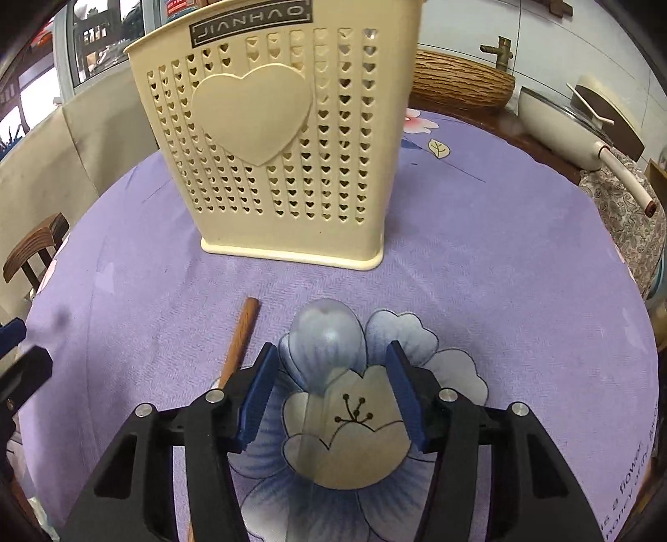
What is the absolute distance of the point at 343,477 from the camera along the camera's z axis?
0.089m

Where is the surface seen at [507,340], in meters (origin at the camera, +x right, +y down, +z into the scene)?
(0.104, 0.035, 0.124)

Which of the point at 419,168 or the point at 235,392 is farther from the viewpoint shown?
the point at 419,168

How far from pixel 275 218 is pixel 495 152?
346mm

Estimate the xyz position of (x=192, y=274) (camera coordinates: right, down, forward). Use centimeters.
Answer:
(-9.9, -0.5, 16.1)

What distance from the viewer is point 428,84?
1.476 ft

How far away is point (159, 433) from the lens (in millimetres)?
57

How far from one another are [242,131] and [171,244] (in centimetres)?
13.0

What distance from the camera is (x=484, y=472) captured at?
0.268 feet

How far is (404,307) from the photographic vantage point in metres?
0.143

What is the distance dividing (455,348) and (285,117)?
0.141 metres

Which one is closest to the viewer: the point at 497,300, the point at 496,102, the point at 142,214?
the point at 497,300

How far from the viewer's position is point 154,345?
0.419 ft

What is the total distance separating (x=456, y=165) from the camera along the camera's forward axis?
25.2 cm

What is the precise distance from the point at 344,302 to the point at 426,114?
0.444 meters

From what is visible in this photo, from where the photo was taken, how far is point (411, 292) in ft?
0.492

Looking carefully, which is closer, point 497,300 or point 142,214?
point 497,300
